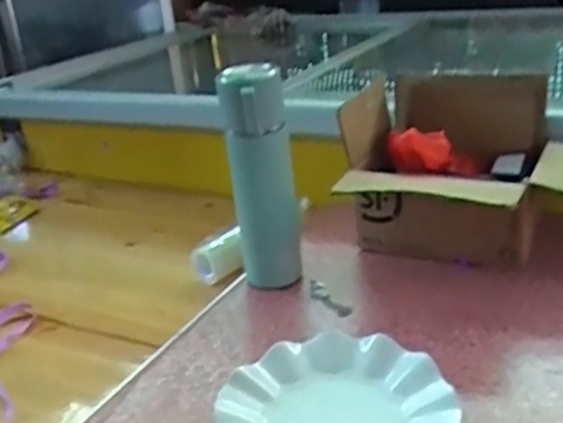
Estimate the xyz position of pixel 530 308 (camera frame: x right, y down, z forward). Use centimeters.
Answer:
(24.6, 9.6, 64.7)

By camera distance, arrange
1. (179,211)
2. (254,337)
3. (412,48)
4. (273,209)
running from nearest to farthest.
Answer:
(254,337) → (273,209) → (179,211) → (412,48)

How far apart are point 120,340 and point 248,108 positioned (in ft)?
1.10

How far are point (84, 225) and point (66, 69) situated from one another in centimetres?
54.2

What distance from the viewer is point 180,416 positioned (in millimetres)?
564

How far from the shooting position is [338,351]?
1.944 ft

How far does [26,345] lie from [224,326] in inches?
9.30

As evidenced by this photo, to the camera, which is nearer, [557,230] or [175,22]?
[557,230]

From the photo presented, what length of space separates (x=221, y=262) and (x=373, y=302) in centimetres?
21.8

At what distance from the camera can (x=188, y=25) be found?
6.753 ft

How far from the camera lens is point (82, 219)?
1.08 m

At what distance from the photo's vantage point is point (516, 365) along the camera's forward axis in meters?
0.57

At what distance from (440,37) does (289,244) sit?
137.1 centimetres

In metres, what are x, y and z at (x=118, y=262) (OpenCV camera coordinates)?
(-0.229, 0.072, 0.931)

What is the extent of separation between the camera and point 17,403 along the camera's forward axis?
2.400 ft

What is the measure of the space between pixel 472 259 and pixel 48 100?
806 millimetres

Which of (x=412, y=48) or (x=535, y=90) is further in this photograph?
(x=412, y=48)

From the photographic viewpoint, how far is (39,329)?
0.76m

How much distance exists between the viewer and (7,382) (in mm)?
731

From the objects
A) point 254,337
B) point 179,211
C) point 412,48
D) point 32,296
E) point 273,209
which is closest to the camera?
point 254,337

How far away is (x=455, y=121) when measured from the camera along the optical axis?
781 mm

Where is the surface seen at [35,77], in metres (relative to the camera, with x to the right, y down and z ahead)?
(-0.551, -0.299, 1.487)

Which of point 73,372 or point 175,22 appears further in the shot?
point 175,22
